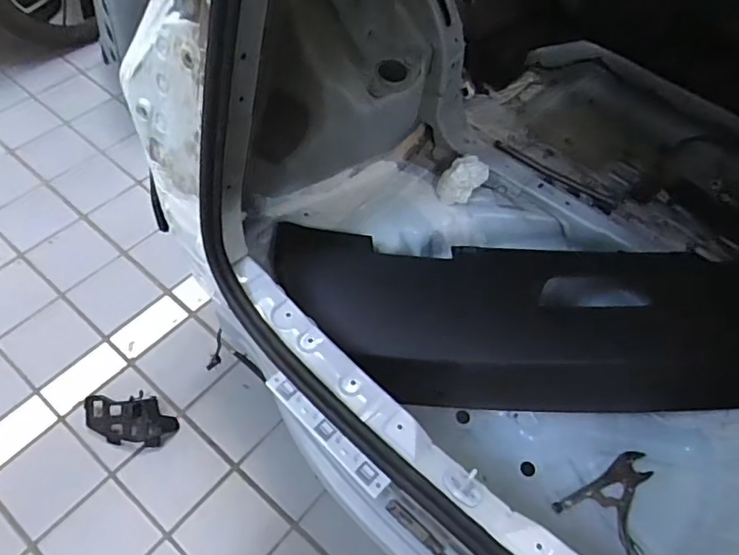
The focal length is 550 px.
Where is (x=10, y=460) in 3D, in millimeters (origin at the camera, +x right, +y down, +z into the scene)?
(-901, 460, 1375)

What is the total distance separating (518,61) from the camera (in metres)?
1.765

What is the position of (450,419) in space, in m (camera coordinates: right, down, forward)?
(0.168, 0.296, 1.138)

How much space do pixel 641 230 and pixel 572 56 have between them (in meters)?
0.697

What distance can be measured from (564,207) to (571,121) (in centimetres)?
38.7

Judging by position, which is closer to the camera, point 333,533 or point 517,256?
point 517,256

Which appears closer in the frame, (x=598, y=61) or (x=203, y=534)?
(x=203, y=534)

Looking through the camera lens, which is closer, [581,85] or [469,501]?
[469,501]

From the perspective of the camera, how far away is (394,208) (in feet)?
3.930

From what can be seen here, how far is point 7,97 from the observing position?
2203mm

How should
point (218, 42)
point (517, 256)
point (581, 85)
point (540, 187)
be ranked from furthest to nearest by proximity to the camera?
point (581, 85) → point (540, 187) → point (517, 256) → point (218, 42)

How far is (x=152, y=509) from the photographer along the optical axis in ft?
4.413

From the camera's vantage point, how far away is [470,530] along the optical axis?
0.775m

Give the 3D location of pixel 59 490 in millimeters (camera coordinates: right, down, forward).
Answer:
(-770, 529, 1360)

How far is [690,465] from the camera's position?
1.053 m

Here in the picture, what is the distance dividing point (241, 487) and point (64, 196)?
118.5cm

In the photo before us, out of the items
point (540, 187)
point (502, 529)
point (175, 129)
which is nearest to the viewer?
point (502, 529)

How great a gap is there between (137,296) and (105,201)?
412mm

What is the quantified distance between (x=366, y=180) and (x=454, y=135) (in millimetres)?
279

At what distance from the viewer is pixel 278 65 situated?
1.034 metres

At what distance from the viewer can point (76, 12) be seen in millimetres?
2259

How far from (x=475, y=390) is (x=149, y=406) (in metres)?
0.841

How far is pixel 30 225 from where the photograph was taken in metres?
1.785
